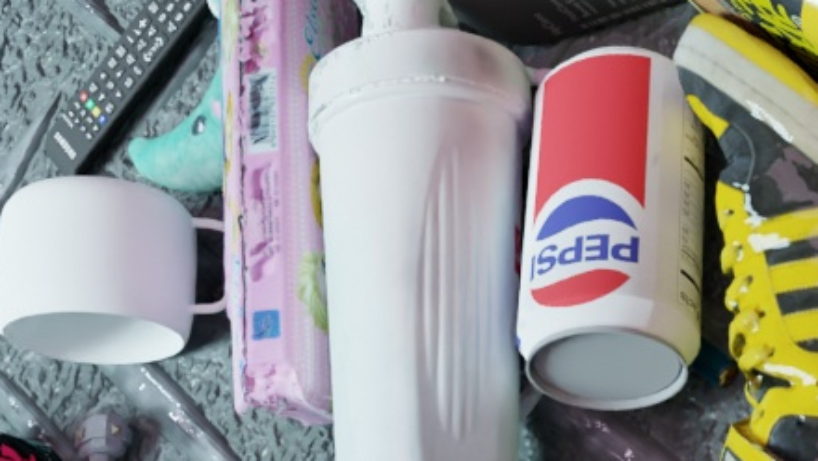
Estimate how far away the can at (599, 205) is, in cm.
67.4
